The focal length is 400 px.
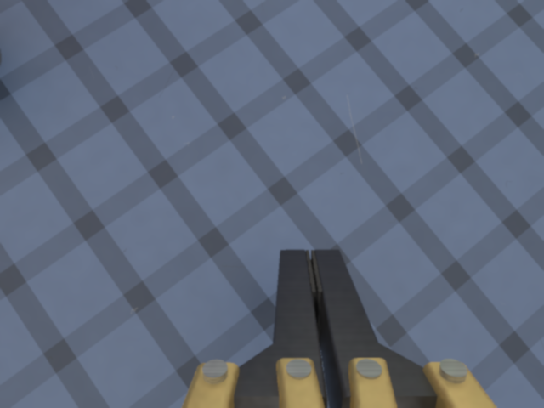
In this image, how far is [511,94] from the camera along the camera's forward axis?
0.592 ft

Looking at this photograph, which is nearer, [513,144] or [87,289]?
[87,289]

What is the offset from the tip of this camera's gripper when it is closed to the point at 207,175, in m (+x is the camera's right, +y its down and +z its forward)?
(-0.038, -0.034, 0.041)

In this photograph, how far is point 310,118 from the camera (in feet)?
0.569

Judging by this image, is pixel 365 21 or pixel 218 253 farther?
pixel 365 21

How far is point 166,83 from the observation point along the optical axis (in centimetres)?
17.3

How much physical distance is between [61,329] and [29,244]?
0.035 metres

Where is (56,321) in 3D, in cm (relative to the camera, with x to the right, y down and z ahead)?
(-8.2, 4.5, 15.3)

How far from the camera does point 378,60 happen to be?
0.180 meters

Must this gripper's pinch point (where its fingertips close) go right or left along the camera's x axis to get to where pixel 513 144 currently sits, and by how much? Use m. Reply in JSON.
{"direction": "right", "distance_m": 0.094}

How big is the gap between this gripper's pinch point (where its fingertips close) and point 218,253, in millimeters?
48

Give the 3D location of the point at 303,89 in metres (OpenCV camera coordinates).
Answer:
(0.014, -0.050, 0.176)

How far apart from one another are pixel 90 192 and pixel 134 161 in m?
0.021

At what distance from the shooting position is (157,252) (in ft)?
0.523

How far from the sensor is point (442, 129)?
0.576 ft

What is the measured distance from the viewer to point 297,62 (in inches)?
7.01

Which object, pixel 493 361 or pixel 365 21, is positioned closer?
pixel 493 361

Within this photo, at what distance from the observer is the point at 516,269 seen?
0.166 metres

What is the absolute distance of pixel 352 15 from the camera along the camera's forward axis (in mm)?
184

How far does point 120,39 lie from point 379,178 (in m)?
0.127

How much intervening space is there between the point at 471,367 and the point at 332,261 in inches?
3.45

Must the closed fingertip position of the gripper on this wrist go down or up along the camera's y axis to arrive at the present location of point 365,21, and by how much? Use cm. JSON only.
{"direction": "up", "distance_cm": 10.5}

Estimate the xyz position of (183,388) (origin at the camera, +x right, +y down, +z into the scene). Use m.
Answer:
(-0.033, 0.069, 0.151)

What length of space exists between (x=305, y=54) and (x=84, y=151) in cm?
10.3

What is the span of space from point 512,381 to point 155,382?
137mm
